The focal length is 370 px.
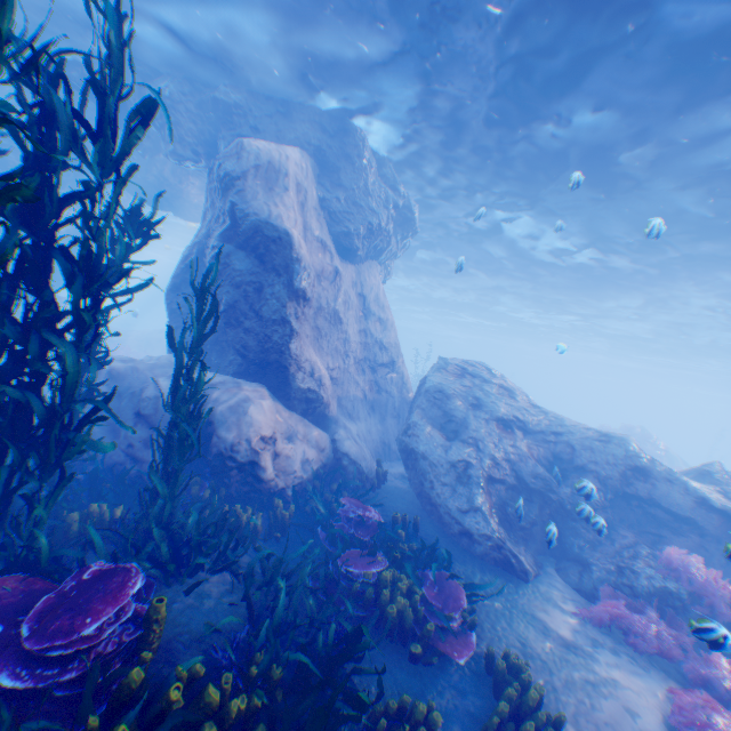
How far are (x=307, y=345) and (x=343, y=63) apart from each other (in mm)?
8187

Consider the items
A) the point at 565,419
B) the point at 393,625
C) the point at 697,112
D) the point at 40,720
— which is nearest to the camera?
the point at 40,720

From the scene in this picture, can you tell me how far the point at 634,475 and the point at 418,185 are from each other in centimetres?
1375

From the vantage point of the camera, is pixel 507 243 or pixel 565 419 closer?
pixel 565 419

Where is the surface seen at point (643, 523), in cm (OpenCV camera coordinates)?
(743, 423, 977)

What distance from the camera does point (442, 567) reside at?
6.65m

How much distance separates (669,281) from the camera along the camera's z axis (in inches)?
782

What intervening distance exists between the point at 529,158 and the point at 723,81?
198 inches

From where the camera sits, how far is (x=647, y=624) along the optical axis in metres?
6.65

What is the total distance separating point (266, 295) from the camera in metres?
9.00

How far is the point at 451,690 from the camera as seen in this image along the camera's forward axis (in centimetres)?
524

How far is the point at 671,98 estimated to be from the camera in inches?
355

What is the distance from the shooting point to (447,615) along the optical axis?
572 cm

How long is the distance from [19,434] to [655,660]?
10369 mm

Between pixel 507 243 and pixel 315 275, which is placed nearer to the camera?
pixel 315 275

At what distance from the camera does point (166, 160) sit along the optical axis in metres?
16.2

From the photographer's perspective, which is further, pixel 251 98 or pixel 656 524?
pixel 251 98

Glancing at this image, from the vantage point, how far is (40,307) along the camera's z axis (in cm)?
379

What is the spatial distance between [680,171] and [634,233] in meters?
4.75

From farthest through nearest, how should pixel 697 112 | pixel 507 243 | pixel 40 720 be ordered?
pixel 507 243
pixel 697 112
pixel 40 720

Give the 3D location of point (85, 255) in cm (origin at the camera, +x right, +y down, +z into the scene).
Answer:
(-281, -110, 366)

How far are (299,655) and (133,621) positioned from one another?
1.77 m

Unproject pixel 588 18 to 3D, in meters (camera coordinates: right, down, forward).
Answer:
(4.69, -7.28, 7.67)
